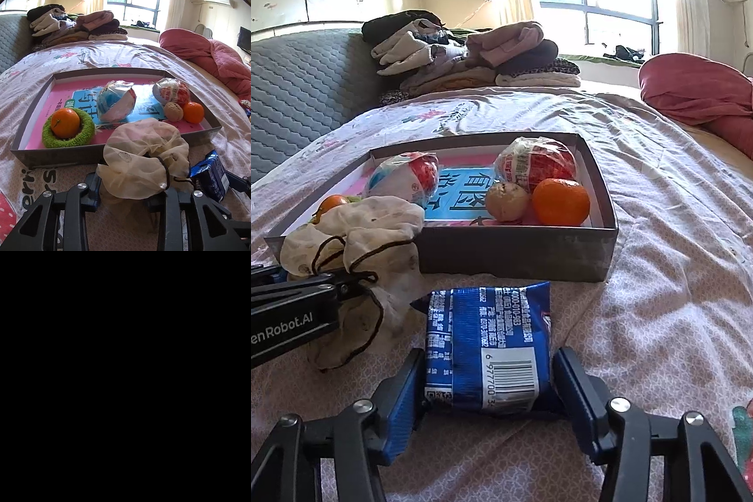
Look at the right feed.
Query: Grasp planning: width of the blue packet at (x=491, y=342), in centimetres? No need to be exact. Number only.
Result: 5
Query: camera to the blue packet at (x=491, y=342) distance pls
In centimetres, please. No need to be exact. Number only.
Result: 11
